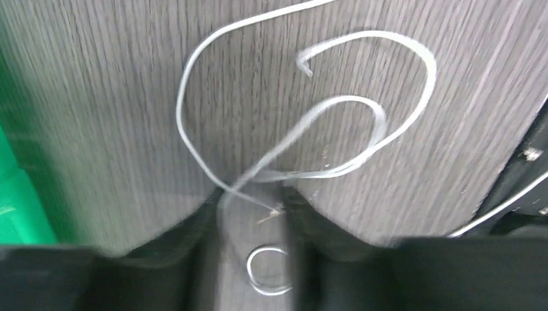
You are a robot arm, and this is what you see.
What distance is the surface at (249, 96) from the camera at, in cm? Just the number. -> 12.4
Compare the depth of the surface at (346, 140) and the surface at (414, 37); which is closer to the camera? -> surface at (414, 37)
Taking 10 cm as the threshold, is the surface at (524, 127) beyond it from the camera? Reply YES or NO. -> YES
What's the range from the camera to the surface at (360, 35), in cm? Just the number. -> 11.1
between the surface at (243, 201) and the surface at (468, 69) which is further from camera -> surface at (243, 201)
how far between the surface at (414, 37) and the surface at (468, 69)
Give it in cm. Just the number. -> 2.6
